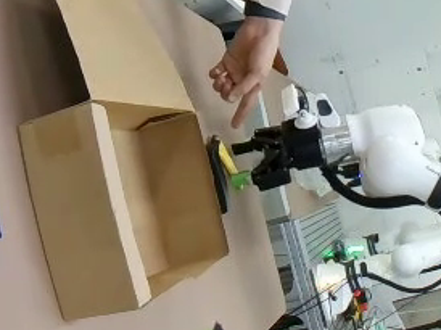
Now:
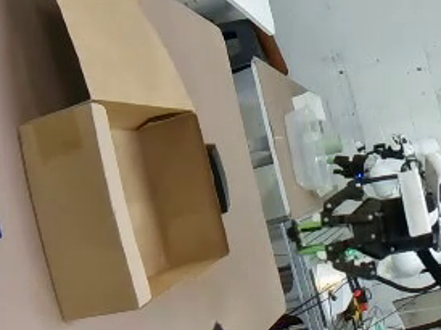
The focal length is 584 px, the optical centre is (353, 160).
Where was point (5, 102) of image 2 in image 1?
[5, 102]
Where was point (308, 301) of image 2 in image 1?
[308, 302]
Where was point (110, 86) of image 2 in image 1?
[109, 86]
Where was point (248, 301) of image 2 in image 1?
[248, 301]
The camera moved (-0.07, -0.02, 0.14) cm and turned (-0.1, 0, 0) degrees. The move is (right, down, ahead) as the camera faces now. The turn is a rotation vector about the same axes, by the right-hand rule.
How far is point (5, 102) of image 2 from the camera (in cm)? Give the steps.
Match in image 1: (5, 102)
Lens distortion: too large to triangulate
Depth by eye ~ 45.8 cm
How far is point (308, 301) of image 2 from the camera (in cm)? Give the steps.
Match in image 1: (308, 302)
Lens distortion: small
Corrected for the turn = (308, 302) rotated by (0.1, 0, 0) degrees = (308, 301)
Disparity in x = 308 - 308 = 0 px, too small to triangulate
Depth by eye ~ 202.8 cm
